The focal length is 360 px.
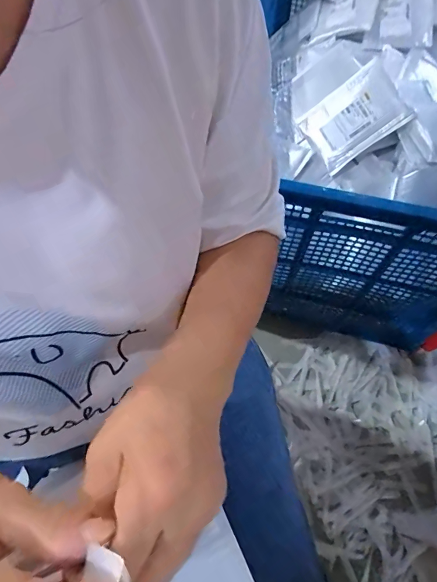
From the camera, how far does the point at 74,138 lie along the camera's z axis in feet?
0.63

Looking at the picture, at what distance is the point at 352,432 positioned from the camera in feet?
3.15

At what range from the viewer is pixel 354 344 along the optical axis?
104.1 centimetres

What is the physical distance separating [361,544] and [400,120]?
3.206 feet

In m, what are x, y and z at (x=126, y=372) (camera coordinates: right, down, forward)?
(-0.083, 0.073, 0.327)

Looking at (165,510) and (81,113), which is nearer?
(165,510)

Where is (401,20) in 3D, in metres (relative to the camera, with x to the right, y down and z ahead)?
(0.453, -0.669, 0.893)

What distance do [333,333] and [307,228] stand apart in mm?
456

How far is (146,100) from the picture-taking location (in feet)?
0.65

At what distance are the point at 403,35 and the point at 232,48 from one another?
3.140ft

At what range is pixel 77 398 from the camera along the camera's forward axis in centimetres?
30.0

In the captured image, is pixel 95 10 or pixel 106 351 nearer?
pixel 95 10

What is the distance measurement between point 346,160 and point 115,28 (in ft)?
2.57

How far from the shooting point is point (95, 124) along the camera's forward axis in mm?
193

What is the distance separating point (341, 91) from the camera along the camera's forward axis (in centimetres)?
84.8

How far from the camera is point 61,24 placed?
16.9 centimetres

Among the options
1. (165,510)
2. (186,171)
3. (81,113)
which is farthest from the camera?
(186,171)

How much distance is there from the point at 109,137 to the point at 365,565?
101.5 cm

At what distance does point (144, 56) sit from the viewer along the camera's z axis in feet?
0.61

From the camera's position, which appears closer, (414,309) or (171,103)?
(171,103)

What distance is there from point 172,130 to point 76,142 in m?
0.05

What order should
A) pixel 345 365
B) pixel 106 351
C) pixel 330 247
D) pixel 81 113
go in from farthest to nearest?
pixel 345 365
pixel 330 247
pixel 106 351
pixel 81 113

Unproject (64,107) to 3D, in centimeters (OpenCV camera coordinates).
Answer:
(-7.9, -9.4, 18.4)
